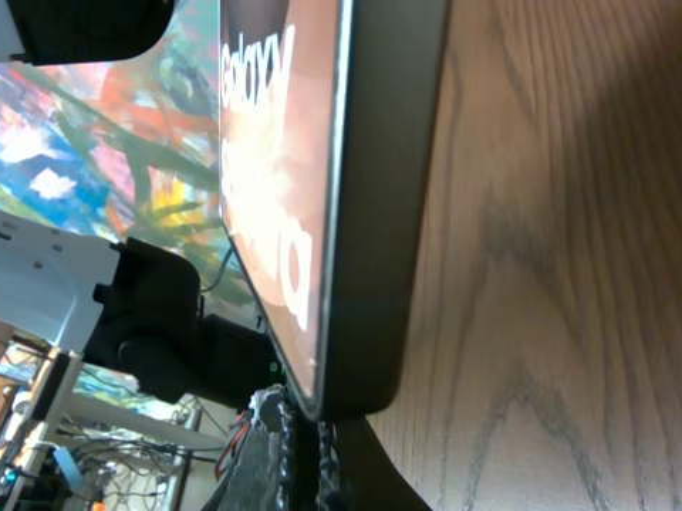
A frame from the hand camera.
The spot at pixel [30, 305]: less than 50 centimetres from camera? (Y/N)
Y
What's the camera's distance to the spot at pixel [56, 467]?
The depth is 116.5 centimetres.
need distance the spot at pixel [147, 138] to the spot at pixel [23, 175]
My estimate is 42.1 centimetres.
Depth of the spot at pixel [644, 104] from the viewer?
Close to 25.0 centimetres.
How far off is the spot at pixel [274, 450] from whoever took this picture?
I'd say 7.0 centimetres.
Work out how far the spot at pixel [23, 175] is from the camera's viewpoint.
110.6 centimetres from the camera.
